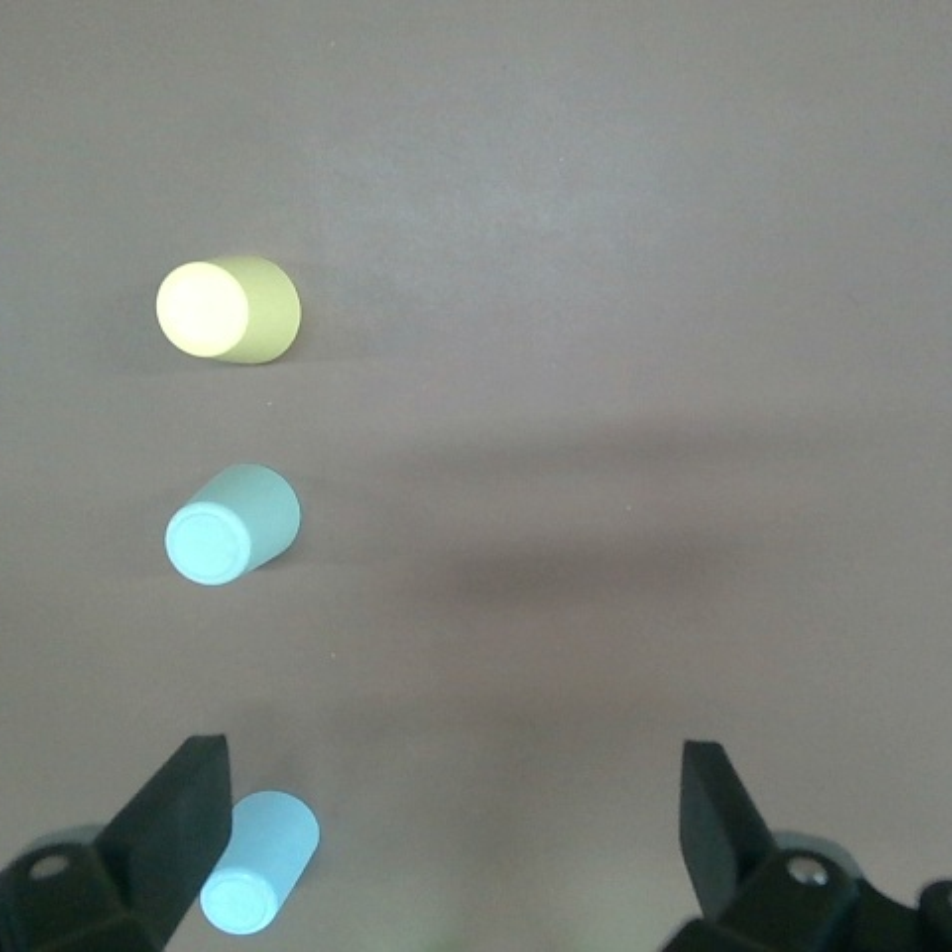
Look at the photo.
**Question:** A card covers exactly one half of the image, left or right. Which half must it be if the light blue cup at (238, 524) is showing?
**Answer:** Right

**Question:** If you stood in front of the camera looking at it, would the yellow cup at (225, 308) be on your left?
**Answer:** No

